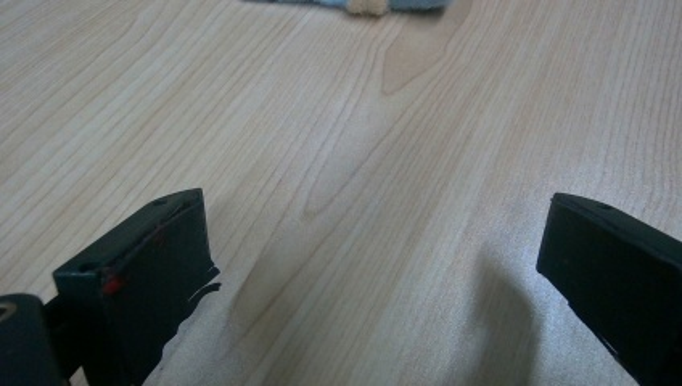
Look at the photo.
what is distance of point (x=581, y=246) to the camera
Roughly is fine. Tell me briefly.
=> The picture puts point (x=581, y=246) at a depth of 7 cm.
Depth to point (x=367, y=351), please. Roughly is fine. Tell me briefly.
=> By my estimate, point (x=367, y=351) is 10 cm from the camera.
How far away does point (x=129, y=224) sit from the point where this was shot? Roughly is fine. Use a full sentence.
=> From where the picture was taken, point (x=129, y=224) is about 7 cm away.
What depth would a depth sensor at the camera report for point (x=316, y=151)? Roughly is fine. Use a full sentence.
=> Seen from the camera, point (x=316, y=151) lies at a depth of 13 cm.
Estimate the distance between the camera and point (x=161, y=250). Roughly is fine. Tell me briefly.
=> In camera coordinates, point (x=161, y=250) has a depth of 7 cm.
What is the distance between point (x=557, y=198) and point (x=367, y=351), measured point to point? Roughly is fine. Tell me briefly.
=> The distance from point (x=557, y=198) to point (x=367, y=351) is 6 cm.
